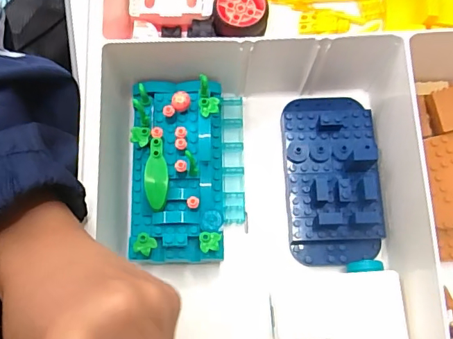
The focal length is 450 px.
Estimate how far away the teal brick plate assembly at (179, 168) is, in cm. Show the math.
Endpoints: (201, 75), (200, 263)
Real size ≈ 13.1 cm
Size in the image = √((201 - 200)² + (263 - 75)²) = 188 px
Depth = focal length · real size / size in the image = 450 · 13.1 / 188 = 31.4 cm
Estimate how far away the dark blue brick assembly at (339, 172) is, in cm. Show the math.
Endpoints: (326, 98), (339, 266)
Real size ≈ 11.9 cm
Size in the image = √((339 - 326)² + (266 - 98)²) = 169 px
Depth = focal length · real size / size in the image = 450 · 11.9 / 169 = 31.7 cm
